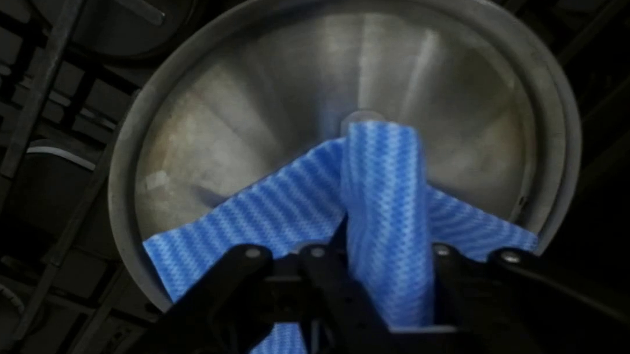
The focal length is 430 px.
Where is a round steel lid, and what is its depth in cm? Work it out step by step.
Location: (265, 140)
Opposite edges: (110, 164), (571, 91)
Apparent size = √((571 − 110)² + (164 − 91)²) = 467 px
Real size ≈ 19.4 cm
Distance from the camera = focal length × real size / apparent size = 430 × 19.4 / 467 = 17.9 cm
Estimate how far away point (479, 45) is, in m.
0.174
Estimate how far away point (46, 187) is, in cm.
32.6
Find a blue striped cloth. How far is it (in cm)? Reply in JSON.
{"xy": [386, 186], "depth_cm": 13.1}
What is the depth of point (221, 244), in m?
0.165
